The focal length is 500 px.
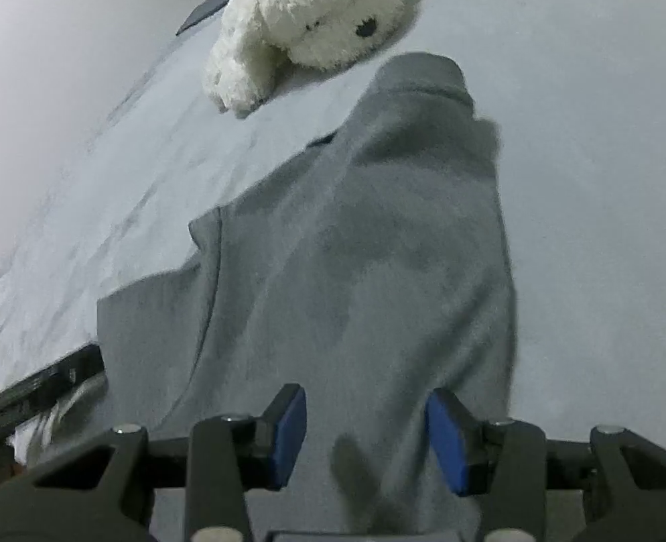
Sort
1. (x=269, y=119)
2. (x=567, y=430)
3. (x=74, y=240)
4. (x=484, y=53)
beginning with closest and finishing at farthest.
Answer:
(x=567, y=430), (x=484, y=53), (x=269, y=119), (x=74, y=240)

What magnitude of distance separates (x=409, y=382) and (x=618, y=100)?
167 millimetres

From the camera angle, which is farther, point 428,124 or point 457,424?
point 428,124

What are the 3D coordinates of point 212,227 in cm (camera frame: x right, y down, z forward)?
(-7.8, -2.8, 31.3)

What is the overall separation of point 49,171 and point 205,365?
170.8 centimetres

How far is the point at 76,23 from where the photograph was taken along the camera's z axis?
5.354 ft

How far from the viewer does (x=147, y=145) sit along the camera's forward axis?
0.672 m

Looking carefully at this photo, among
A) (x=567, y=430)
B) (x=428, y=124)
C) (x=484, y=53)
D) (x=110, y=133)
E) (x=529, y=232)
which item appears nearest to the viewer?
(x=567, y=430)

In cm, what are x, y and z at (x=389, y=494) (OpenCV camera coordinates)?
(1.6, 6.7, 13.9)

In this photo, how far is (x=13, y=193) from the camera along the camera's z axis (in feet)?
4.851

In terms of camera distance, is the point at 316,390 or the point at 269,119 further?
the point at 269,119

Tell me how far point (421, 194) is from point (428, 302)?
5.3cm

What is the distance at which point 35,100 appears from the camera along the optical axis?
1529mm

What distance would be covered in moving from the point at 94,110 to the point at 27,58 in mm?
357

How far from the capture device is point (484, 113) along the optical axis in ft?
0.841

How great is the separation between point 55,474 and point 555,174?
20.9 centimetres

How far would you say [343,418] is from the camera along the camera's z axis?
17.0 cm

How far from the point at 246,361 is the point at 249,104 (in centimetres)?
32.1

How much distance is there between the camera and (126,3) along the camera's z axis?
1792mm

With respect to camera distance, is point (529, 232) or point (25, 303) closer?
point (529, 232)

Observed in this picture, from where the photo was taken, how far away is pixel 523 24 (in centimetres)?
29.2

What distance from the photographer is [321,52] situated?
414 mm

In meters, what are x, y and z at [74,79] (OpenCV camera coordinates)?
(-1.012, -0.738, 1.645)
